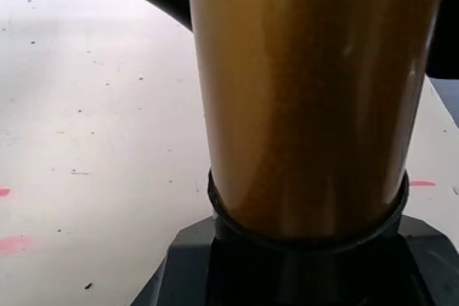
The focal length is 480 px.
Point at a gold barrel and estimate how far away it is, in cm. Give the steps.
Location: (300, 140)
Edge pixels: (198, 62), (424, 62)
Size in the image = 424 - 198 = 226 px
True size ≈ 2.7 cm
Depth = focal length * true size / size in the image = 480 * 2.7 / 226 = 5.7 cm
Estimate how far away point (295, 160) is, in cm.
5.8
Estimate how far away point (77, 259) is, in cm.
10.5
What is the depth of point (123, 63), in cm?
16.2
